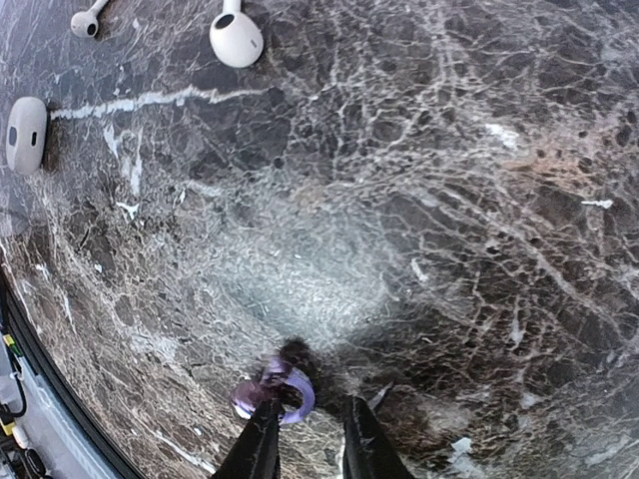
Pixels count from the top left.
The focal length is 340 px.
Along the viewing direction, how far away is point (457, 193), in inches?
~3.1 in
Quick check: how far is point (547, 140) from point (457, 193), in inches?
~1.1 in
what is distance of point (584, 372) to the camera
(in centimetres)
~6.6 cm
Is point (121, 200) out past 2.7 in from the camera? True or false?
true
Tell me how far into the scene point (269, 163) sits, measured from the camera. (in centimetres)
~10.0 cm
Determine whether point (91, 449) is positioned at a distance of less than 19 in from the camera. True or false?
true
